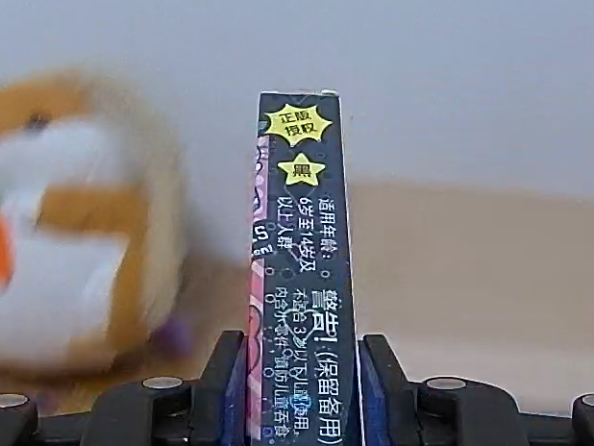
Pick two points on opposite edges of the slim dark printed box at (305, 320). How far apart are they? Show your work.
True size ≈ 2.0 cm
Endpoints: (248, 322), (353, 319)
Apparent size = √((353 − 248)² + (322 − 319)²) = 105 px
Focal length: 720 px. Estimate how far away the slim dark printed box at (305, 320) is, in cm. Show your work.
Depth = focal length × true size ÷ apparent size = 720 × 2.0 ÷ 105 = 13.7 cm
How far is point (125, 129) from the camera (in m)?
0.395
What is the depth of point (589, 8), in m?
0.498
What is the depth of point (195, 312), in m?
0.484
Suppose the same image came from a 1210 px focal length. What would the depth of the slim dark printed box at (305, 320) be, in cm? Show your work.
Depth = focal length × true size ÷ apparent size = 1210 × 2.0 ÷ 105 = 23.0 cm
